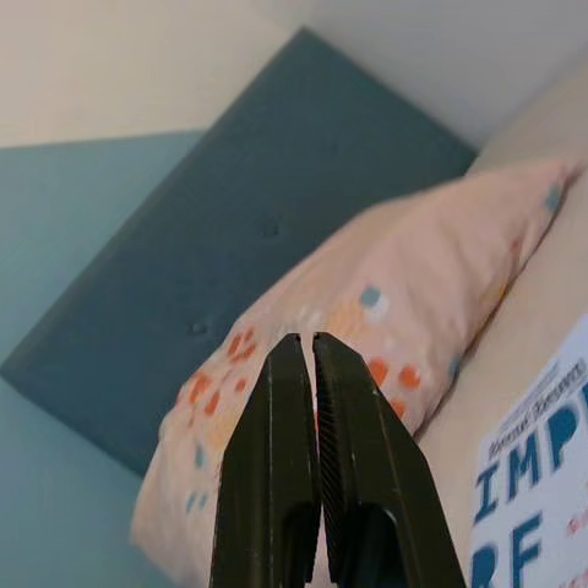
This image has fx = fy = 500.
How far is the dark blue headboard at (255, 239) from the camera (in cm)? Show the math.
Actual size ≈ 84.8 cm
Edges: (79, 433), (389, 92)
Apparent size = √((389 - 79)² + (433 - 92)²) = 461 px
Distance = focal length × actual size / apparent size = 500 × 84.8 / 461 = 92.0 cm
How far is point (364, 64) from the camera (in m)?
1.00
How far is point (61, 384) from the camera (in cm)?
76.7
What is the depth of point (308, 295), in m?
0.64
